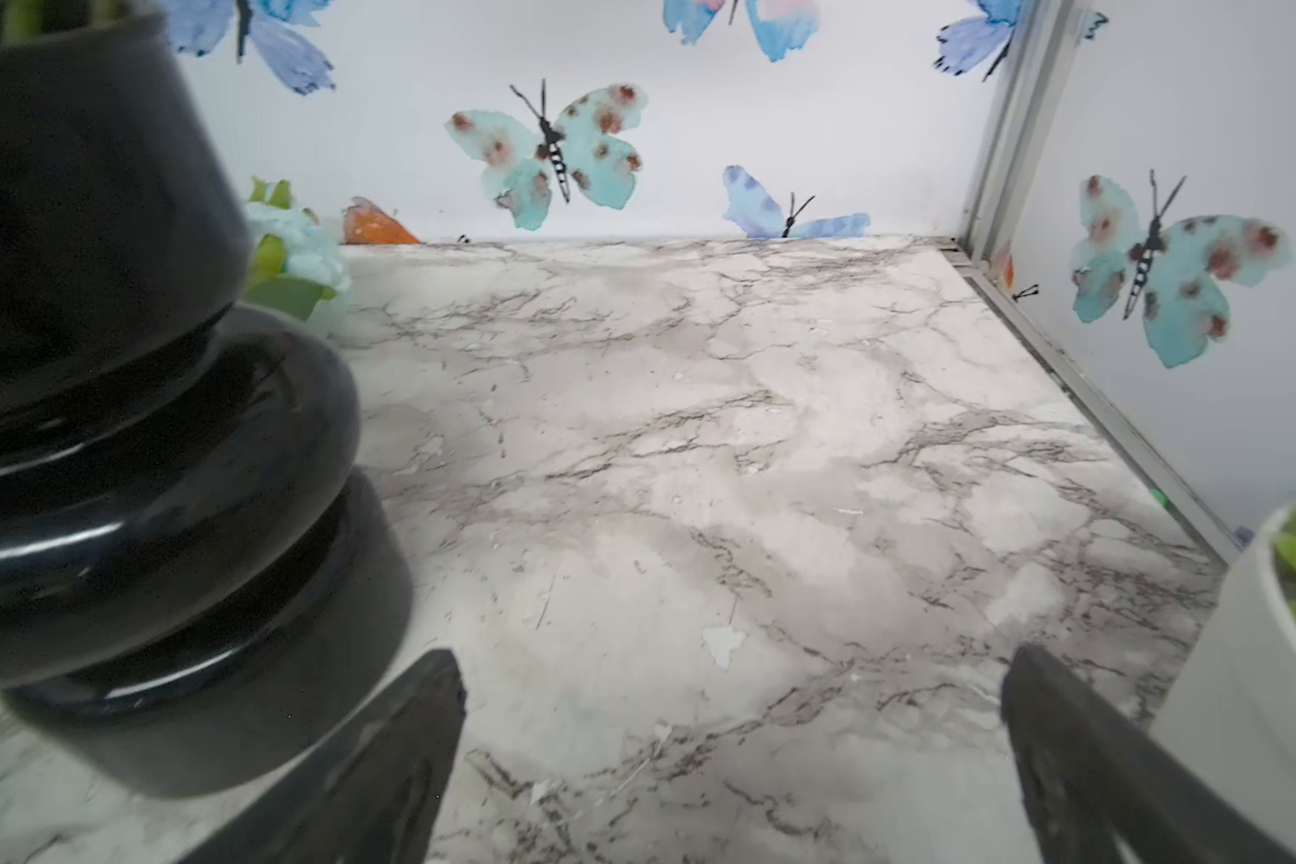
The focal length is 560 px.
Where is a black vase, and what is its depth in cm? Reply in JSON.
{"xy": [160, 571], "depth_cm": 11.7}
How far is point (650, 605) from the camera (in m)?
0.215
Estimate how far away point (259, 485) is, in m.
0.133
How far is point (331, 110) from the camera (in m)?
0.406
